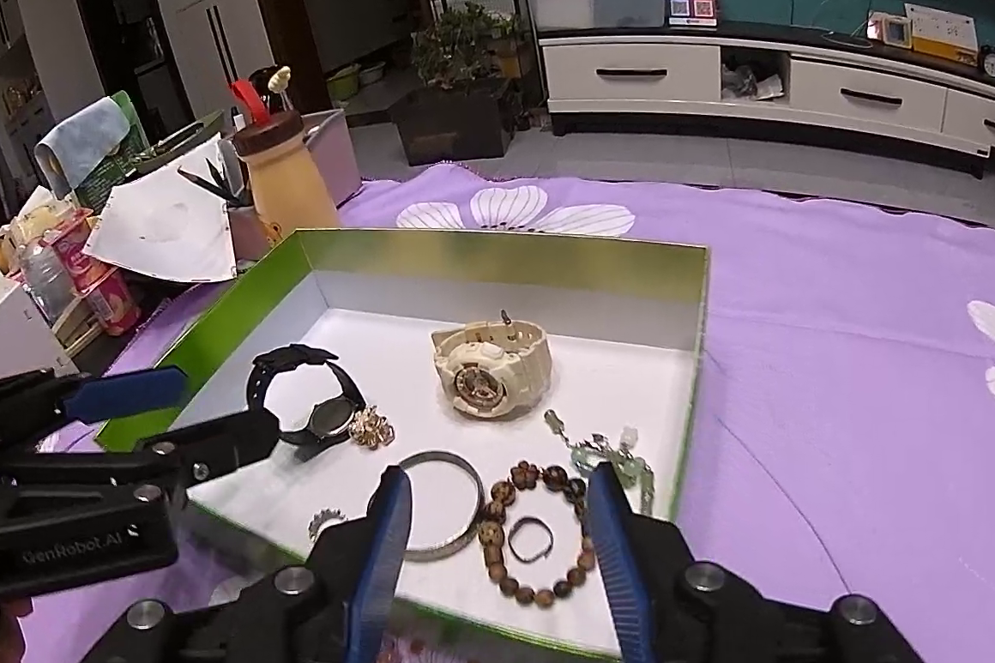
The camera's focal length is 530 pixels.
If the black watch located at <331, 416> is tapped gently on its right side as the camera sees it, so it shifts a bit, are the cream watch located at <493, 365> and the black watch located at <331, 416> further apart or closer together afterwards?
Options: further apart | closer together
further apart
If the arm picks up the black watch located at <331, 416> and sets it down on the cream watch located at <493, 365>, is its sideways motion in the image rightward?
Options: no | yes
yes
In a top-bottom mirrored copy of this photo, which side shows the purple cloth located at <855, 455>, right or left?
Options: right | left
right
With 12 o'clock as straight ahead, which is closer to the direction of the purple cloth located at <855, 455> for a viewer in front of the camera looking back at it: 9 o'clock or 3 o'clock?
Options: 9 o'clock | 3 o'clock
9 o'clock
